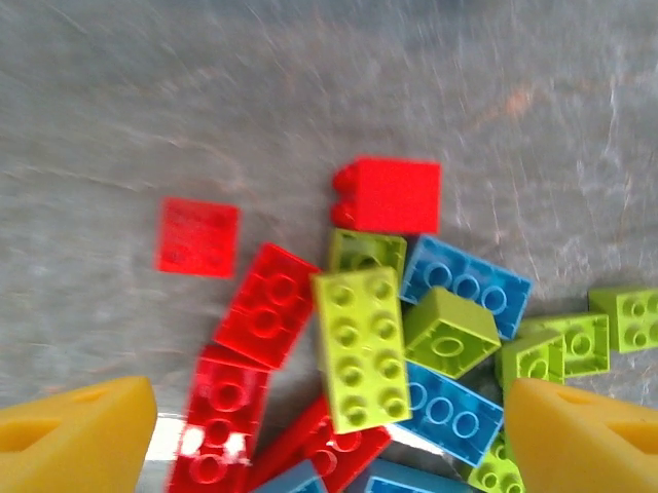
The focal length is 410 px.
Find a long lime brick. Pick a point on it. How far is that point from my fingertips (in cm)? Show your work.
Where the fingertips would meet: pixel (329, 397), depth ≈ 9.4 cm
Long lime brick: pixel (360, 347), depth ≈ 16.1 cm
Forward = object depth - fingertip depth = 16.1 - 9.4 = 6.7 cm
Right of the fingertips ≈ 1.3 cm
Down from the fingertips ≈ 0.5 cm
Distance = sqrt(forward^2 + right^2 + down^2) = sqrt(6.7^2 + 1.3^2 + 0.5^2) = 6.8 cm
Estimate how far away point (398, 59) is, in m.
0.205
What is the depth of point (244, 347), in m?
0.173
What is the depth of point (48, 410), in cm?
7.3
